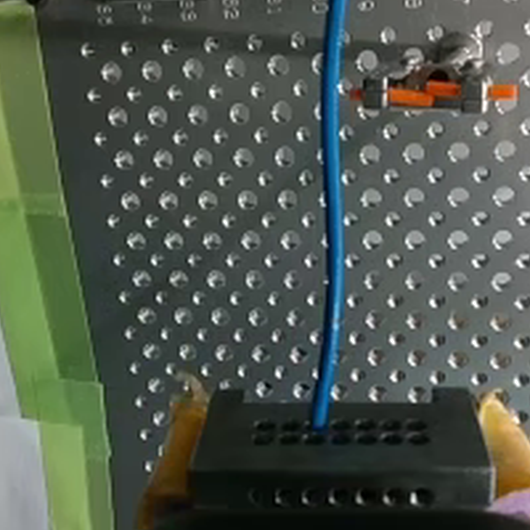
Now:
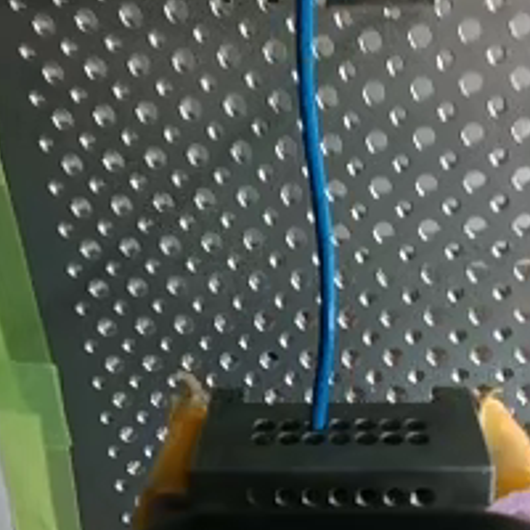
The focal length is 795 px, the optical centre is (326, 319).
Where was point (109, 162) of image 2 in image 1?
[165, 202]
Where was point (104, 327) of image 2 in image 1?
[149, 351]
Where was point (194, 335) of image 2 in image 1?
[233, 362]
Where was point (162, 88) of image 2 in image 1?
[219, 137]
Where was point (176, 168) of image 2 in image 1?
[226, 211]
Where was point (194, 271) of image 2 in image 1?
[236, 304]
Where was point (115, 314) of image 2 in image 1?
[160, 339]
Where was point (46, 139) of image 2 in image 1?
[107, 177]
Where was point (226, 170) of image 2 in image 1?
[272, 215]
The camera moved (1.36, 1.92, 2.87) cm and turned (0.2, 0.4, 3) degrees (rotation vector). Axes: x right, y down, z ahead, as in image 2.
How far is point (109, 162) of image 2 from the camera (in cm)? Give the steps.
In image 1: (165, 202)
Lens distortion: small
With the camera's turn undone = (165, 202) rotated by (-0.2, -0.4, -3) degrees = (153, 213)
Disparity in y = 213 - 162 = 51 px
Pixels from centre = 213 - 319 = -106 px
Depth = (focal length × move down - pixels from centre × move ahead) / disparity = (795 × 1.92 - (-106) × 2.87) / 51 = (1526.4 - (-304.22)) / 51 = 1830.62 / 51 = 35.9 cm
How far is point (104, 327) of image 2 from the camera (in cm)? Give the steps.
In image 1: (149, 351)
Lens distortion: small
With the camera's turn undone = (149, 351) rotated by (-0.2, -0.4, -3) degrees = (145, 363)
Disparity in x = 145 - 104 = 41 px
Pixels from centre = 145 - 326 = -181 px
Depth = (focal length × move right - pixels from centre × move ahead) / disparity = (795 × 1.36 - (-181) × 2.87) / 41 = (1081.2 - (-519.47)) / 41 = 1600.67 / 41 = 39.0 cm
